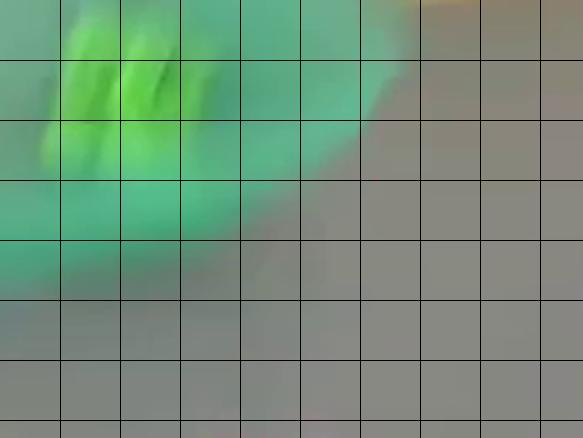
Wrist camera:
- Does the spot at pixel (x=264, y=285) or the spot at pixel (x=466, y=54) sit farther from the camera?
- the spot at pixel (x=466, y=54)
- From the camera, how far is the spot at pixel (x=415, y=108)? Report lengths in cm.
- 25.8 cm
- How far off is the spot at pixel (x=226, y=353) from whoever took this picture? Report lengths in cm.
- 21.4 cm
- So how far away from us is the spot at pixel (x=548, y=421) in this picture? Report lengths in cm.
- 23.7 cm
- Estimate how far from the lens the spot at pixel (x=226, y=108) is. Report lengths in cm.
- 23.0 cm
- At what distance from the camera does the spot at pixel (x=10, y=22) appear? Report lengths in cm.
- 22.5 cm
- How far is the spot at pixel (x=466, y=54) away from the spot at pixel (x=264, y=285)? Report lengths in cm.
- 8.9 cm
